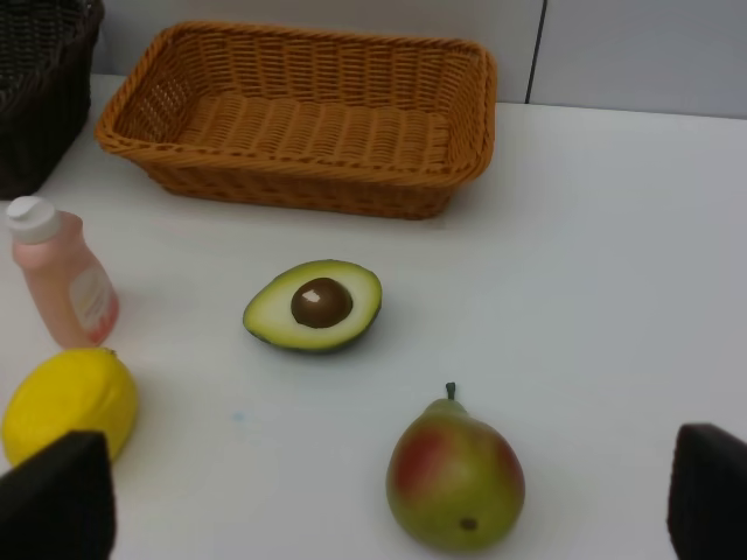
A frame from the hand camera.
1. Which of the halved avocado at pixel (313, 306) or the pear at pixel (454, 478) could be slid left, as the camera sees it, without getting any closer to the other?
the halved avocado
2. From the camera's view, which of right or left makes the statement 'the halved avocado at pixel (313, 306) lies to the ___ of the pear at pixel (454, 478)' true?
left
